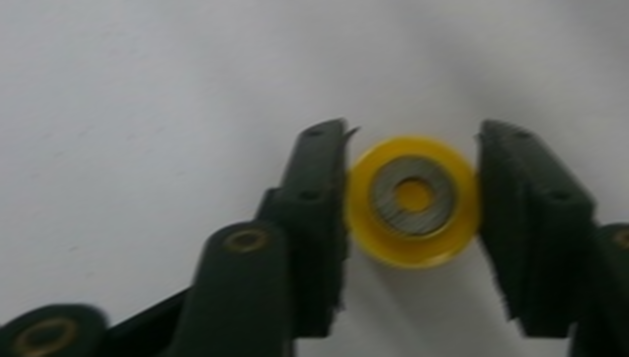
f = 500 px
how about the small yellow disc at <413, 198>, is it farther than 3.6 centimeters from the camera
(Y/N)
Y
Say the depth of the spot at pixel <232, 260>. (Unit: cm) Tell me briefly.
That's 6.8 centimeters.
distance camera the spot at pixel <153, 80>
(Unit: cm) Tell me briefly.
Approximately 14.0 centimeters.
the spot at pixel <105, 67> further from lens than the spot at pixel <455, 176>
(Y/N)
Y
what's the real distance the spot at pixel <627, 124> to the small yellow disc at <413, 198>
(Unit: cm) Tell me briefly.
approx 7.7 centimeters
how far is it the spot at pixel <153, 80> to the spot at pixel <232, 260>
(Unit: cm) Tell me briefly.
It's about 8.9 centimeters.
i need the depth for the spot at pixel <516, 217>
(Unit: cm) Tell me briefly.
It's 7.5 centimeters away.
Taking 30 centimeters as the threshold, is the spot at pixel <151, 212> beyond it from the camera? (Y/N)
N
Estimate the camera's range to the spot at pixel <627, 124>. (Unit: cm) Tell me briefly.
Its depth is about 12.3 centimeters.
